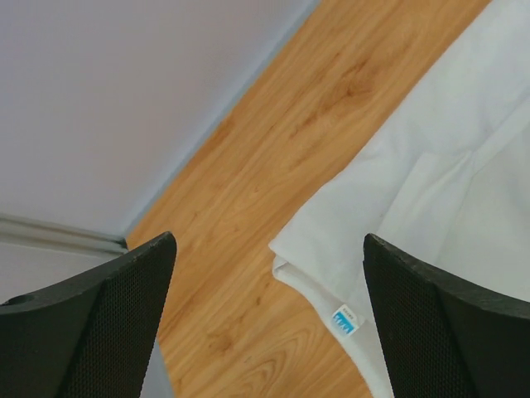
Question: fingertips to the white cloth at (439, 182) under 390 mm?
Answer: yes

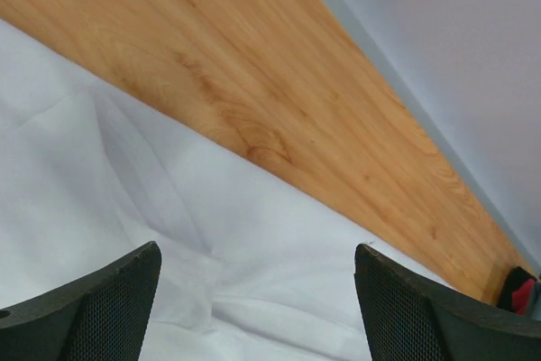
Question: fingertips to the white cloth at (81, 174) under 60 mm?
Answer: no

